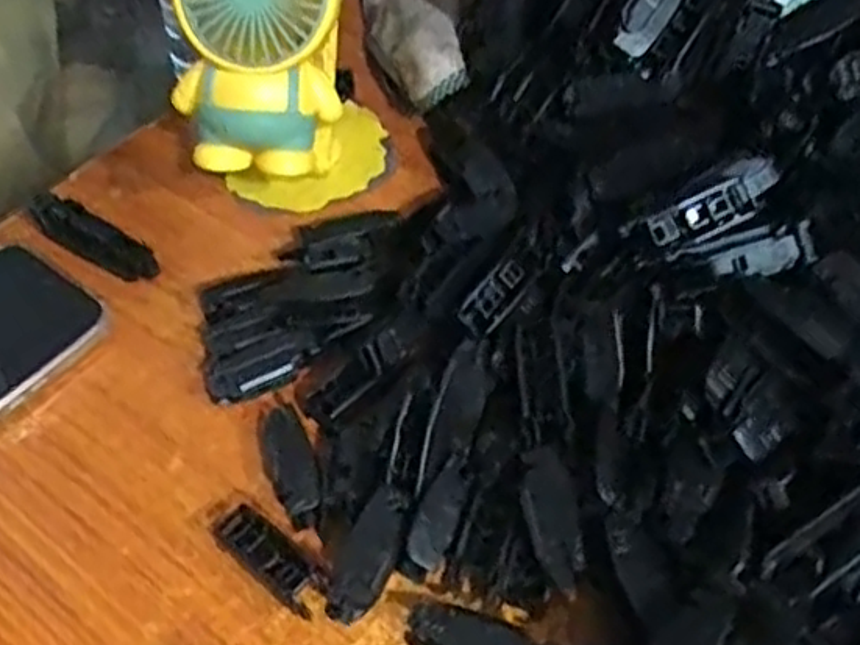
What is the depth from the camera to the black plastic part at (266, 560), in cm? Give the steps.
Opposite edges: (212, 524), (309, 615)
Actual size across the view ≈ 4.7 cm
Size in the image = sqrt((309 - 212)^2 + (615 - 524)^2) = 133 px
Focal length ≈ 950 px
Distance from the camera = focal length * actual size / size in the image = 950 * 4.7 / 133 = 33.6 cm
